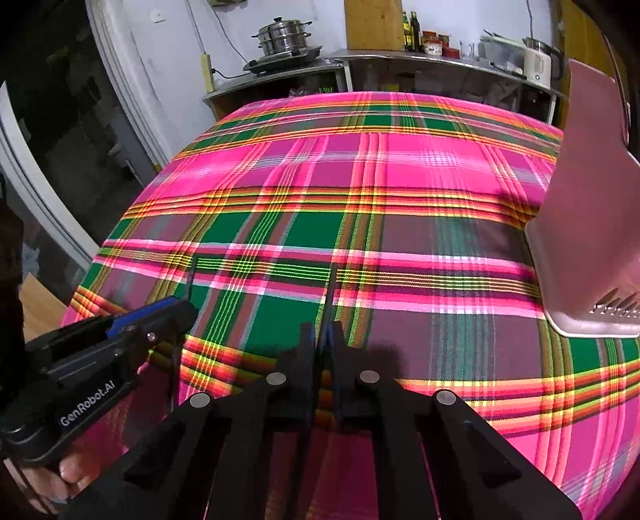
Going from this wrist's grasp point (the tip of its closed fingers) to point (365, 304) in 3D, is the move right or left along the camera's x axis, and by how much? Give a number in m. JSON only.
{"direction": "right", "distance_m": 0.025}

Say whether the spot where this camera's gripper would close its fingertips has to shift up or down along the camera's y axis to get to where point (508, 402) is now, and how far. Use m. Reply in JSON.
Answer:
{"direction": "down", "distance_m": 0.031}

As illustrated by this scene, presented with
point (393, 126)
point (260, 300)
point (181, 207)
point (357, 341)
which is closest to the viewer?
point (357, 341)

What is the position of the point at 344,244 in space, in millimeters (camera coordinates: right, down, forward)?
(17, -16, 161)

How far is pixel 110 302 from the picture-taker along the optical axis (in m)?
0.176

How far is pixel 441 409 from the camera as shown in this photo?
0.198 feet

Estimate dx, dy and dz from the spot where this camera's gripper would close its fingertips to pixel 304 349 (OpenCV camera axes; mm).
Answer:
(-7, -3, -32)

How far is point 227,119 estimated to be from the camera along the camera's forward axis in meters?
0.422

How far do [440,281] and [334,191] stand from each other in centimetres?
11.2

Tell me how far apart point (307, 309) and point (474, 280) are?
10.1 centimetres

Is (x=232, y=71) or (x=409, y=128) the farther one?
(x=232, y=71)

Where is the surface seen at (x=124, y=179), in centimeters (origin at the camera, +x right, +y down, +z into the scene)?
(-228.1, -104.9, 208.6)

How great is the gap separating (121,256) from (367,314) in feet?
0.870

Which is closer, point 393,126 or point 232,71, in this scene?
point 393,126

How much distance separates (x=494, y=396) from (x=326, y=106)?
428 millimetres

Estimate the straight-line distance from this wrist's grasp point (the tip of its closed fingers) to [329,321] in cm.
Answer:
1.0

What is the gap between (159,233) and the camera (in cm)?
21.6

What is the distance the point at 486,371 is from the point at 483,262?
0.227 ft

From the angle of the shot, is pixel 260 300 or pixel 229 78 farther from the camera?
pixel 229 78

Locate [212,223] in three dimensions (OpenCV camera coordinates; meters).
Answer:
(-0.095, -0.040, 0.204)

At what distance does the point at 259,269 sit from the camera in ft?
0.531

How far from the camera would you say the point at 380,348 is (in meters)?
0.118

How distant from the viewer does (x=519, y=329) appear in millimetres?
102

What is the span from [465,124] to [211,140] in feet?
1.293

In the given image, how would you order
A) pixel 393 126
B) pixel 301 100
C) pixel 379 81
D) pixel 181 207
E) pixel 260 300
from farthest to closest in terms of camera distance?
pixel 379 81 → pixel 301 100 → pixel 393 126 → pixel 181 207 → pixel 260 300

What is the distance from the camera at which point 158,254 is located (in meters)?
0.196

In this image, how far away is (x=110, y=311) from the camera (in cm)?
16.9
